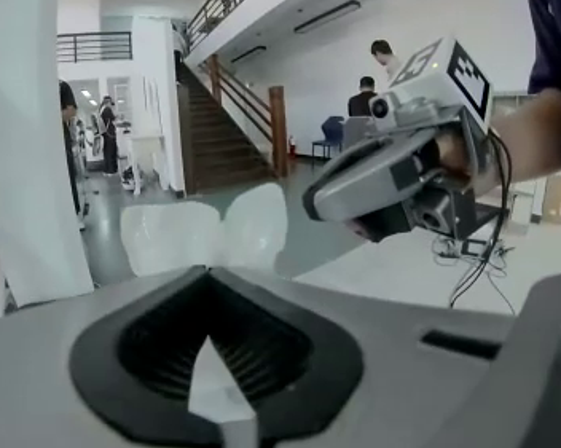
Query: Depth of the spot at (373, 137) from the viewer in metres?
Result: 0.230
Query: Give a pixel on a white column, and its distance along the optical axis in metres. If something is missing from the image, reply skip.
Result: (26, 69), 0.281m
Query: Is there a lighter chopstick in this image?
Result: Nope
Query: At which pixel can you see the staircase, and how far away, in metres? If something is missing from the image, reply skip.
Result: (217, 139), 3.478m
